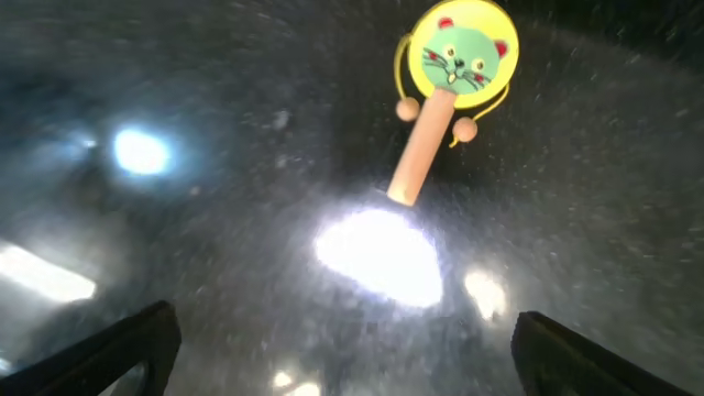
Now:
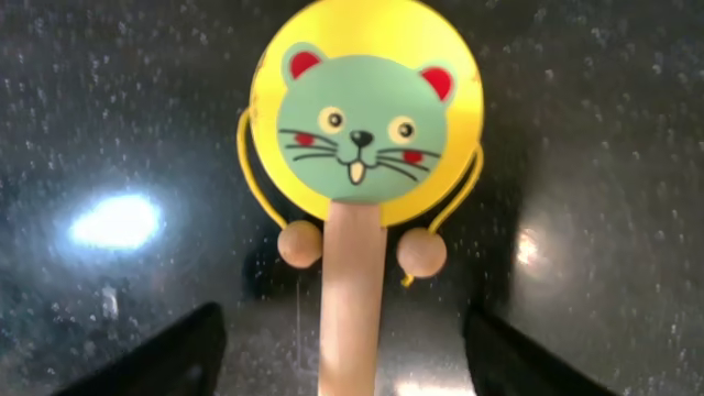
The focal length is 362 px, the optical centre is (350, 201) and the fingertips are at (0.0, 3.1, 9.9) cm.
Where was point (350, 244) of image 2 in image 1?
[437, 108]
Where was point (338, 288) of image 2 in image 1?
[424, 127]
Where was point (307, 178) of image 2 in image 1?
[428, 74]
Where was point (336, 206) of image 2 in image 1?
[437, 89]
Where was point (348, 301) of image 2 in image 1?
[426, 135]
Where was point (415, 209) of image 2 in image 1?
[471, 103]
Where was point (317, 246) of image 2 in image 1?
[416, 111]
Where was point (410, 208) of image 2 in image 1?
[469, 102]
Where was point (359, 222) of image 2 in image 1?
[445, 100]
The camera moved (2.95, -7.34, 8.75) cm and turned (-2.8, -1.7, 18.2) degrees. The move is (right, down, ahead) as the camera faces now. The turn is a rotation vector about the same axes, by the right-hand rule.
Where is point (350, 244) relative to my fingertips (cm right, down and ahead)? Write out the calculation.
Same point in image 1: (437, 108)
Lens distortion: small
With the camera's turn undone = (437, 108) rotated by (2.8, 1.7, -18.2) degrees = (413, 64)
Parallax in y = 64 - 244 = -180 px
Pixels from centre = 64 - 201 = -137 px
Depth = (focal length × move down - pixels from centre × move ahead) / parallax = (362 × (-7.34) - (-137) × 8.75) / (-180) = (-2657.08 - (-1198.75)) / (-180) = -1458.33 / (-180) = 8.1 cm
Right of the camera = (x - centre x) × depth / focal length = (350 - 350) × 8.1 / 362 = 0.0 cm
Down from the camera = (y - centre y) × depth / focal length = (244 - 201) × 8.1 / 362 = 1.0 cm
Offset = (right, down, depth) - fingertips = (0.0, 1.0, 8.1) - (0.0, 3.1, 9.9) = (0.0, -2.1, -1.8) cm
Between the fingers? no
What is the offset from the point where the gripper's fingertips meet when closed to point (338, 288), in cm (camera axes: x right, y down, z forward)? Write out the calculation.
Same point in image 1: (424, 127)
Lens distortion: small
With the camera's turn undone = (424, 127) rotated by (2.8, 1.7, -18.2) degrees = (406, 87)
Parallax in y = 87 - 288 = -201 px
Pixels from centre = 87 - 201 = -114 px
Depth = (focal length × move down - pixels from centre × move ahead) / parallax = (362 × (-7.34) - (-114) × 8.75) / (-201) = (-2657.08 - (-997.5)) / (-201) = -1659.58 / (-201) = 8.3 cm
Right of the camera = (x - centre x) × depth / focal length = (338 - 350) × 8.3 / 362 = -0.3 cm
Down from the camera = (y - centre y) × depth / focal length = (288 - 201) × 8.3 / 362 = 2.0 cm
Offset = (right, down, depth) - fingertips = (-0.3, 2.0, 8.3) - (0.0, 3.1, 9.9) = (-0.3, -1.1, -1.6) cm
Between the fingers? maybe
